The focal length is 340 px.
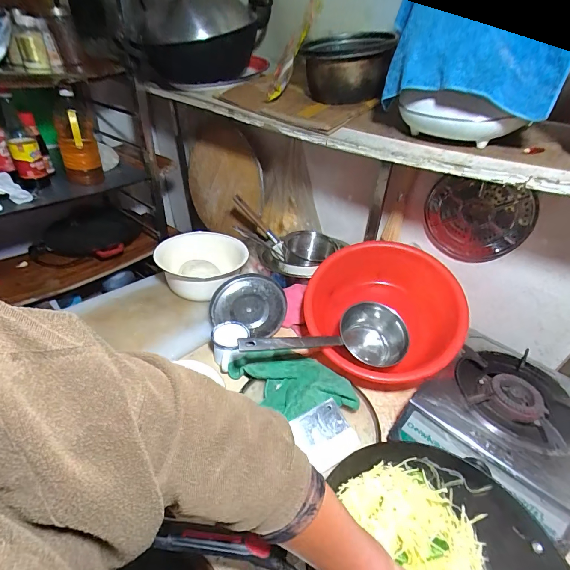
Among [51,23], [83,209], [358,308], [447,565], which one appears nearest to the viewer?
[447,565]

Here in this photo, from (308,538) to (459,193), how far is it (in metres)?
0.766

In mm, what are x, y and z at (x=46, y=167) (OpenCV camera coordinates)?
(-766, -379, 1086)

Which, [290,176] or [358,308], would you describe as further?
[290,176]

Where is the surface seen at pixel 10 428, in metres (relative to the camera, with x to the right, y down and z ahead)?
(-0.130, 0.068, 0.161)

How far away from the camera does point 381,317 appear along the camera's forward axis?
0.802m

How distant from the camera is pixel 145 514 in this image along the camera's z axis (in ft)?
0.747

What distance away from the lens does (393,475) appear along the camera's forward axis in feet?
1.712

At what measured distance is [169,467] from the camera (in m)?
0.233

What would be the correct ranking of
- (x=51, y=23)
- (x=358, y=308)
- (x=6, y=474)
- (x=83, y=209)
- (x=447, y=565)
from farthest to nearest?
1. (x=83, y=209)
2. (x=51, y=23)
3. (x=358, y=308)
4. (x=447, y=565)
5. (x=6, y=474)

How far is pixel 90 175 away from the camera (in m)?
1.189

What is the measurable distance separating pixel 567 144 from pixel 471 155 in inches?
6.19

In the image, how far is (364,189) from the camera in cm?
107.5

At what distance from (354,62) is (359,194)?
48.1 cm

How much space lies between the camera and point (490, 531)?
0.480 m

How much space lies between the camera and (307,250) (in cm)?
114.7

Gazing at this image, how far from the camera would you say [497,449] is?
0.569m

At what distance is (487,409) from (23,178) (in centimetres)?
138.3

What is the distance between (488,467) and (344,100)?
2.508 ft

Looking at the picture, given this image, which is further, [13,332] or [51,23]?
[51,23]

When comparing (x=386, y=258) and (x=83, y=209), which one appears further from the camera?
(x=83, y=209)

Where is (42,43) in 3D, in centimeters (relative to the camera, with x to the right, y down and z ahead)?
(-74.5, -74.3, 104.0)

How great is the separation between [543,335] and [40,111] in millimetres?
1647
